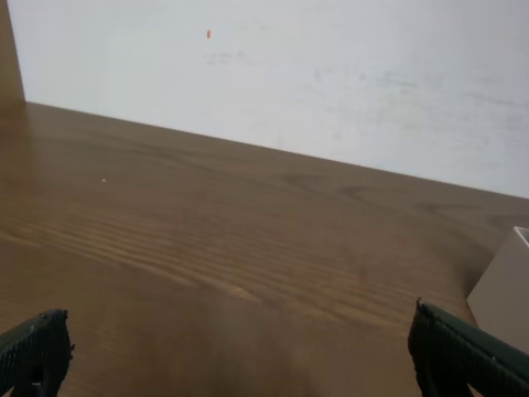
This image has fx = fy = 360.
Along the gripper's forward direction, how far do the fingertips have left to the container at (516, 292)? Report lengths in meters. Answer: 0.151 meters
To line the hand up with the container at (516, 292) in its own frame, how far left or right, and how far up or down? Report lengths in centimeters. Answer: 22.6 centimeters right, then 11.9 centimeters down
